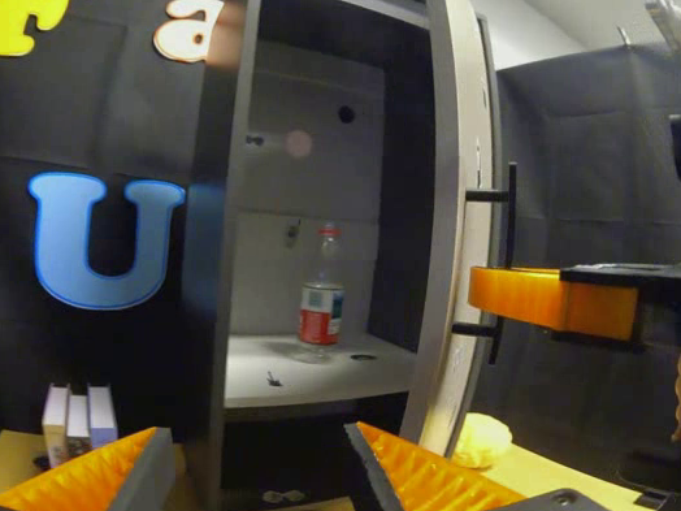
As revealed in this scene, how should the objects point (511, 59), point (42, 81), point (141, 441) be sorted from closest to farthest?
point (141, 441) < point (42, 81) < point (511, 59)

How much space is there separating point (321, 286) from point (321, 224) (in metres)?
0.207

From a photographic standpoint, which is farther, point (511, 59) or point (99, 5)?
point (511, 59)

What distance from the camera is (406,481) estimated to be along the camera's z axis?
0.363 ft

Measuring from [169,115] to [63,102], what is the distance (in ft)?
0.779

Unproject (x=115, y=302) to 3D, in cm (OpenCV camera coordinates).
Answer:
(-44.4, 11.3, 73.5)

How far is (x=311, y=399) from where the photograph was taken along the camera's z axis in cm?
46.2

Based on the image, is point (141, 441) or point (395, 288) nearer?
point (141, 441)

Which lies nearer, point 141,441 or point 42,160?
point 141,441

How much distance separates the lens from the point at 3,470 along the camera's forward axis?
47.2 cm

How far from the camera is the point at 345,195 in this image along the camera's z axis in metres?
0.805

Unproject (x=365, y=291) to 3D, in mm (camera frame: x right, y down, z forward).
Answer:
(53, 85, 848)

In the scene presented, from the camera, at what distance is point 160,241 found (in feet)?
2.579

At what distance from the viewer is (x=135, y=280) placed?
0.760m

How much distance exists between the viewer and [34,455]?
1.844ft

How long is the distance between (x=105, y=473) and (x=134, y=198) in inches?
30.14

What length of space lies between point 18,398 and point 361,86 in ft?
3.400

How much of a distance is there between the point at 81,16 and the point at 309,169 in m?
0.663

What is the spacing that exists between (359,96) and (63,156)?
2.044 feet

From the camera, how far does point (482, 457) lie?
77.5 cm

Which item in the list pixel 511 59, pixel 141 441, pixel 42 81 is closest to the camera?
pixel 141 441

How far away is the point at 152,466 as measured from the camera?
113 mm

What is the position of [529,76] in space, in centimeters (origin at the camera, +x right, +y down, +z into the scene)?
(68.5, -66.8, 120.5)
